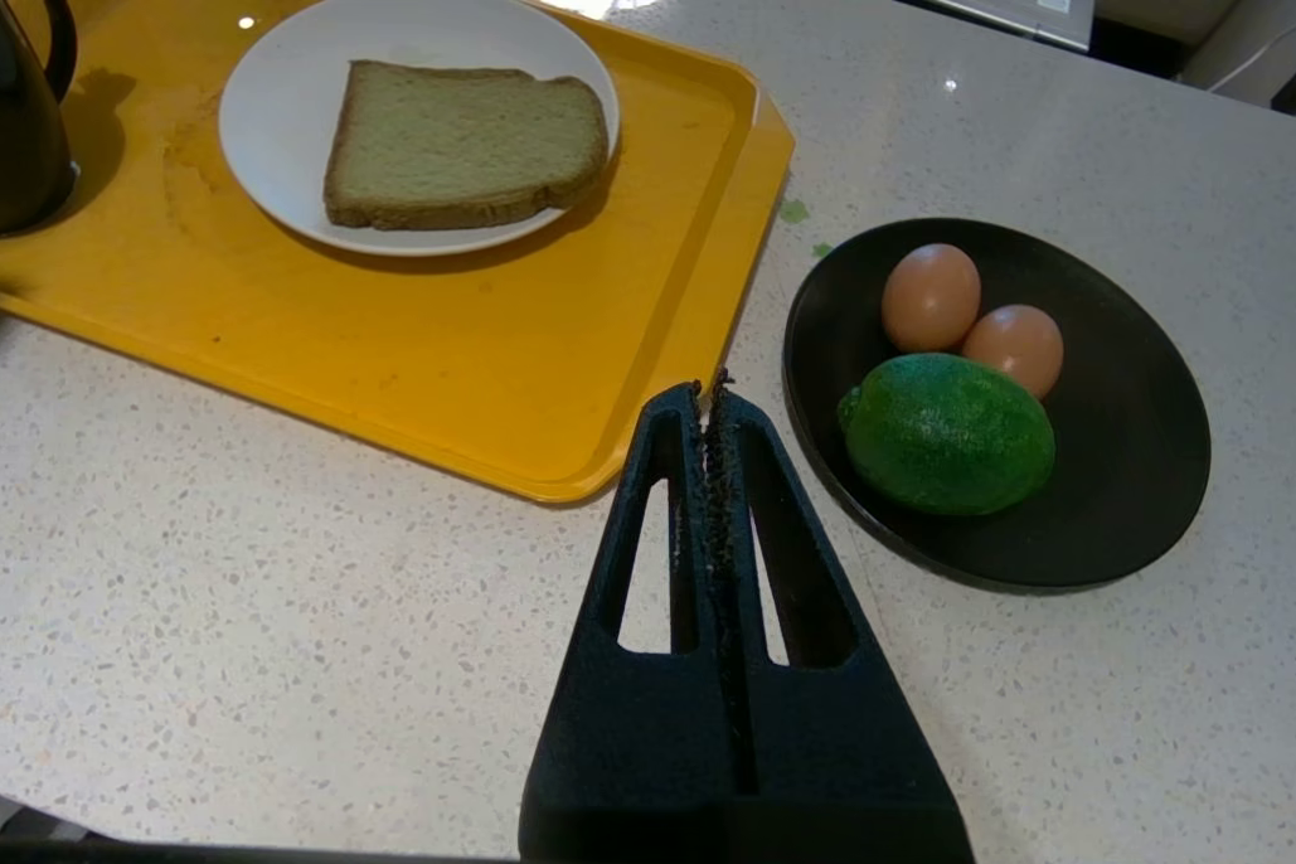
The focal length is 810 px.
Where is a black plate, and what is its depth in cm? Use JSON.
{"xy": [1115, 505], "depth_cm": 36.1}
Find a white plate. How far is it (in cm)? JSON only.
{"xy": [309, 90], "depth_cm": 42.7}
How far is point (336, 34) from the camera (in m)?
0.445
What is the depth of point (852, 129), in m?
0.473
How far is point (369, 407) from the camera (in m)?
0.357
